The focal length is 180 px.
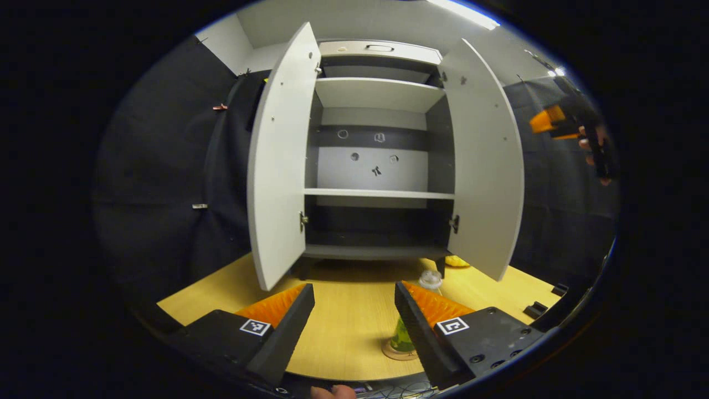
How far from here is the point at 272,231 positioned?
299 mm

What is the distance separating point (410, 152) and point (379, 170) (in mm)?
176

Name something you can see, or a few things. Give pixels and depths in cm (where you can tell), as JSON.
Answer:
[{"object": "cabinet", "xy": [379, 165], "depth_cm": 76.8}, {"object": "coaster", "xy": [396, 353]}]

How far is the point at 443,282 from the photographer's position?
0.499 m

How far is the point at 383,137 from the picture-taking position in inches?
29.58

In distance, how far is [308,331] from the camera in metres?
0.292

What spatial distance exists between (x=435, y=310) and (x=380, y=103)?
32.50 inches

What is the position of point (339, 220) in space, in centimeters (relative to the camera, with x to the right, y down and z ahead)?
(-6.2, 9.5, 76.9)

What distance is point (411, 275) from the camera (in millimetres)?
577

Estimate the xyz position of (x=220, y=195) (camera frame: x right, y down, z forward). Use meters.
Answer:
(-0.815, -0.045, 0.866)

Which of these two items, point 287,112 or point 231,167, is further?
point 231,167

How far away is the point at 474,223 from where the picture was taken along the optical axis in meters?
0.387

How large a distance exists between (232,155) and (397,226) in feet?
3.429

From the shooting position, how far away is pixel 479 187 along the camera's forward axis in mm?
371

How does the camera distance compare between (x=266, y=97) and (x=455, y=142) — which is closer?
(x=266, y=97)

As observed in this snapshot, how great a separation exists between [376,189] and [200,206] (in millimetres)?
996

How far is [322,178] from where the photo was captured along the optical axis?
78.0 cm

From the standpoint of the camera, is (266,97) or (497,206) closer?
(266,97)
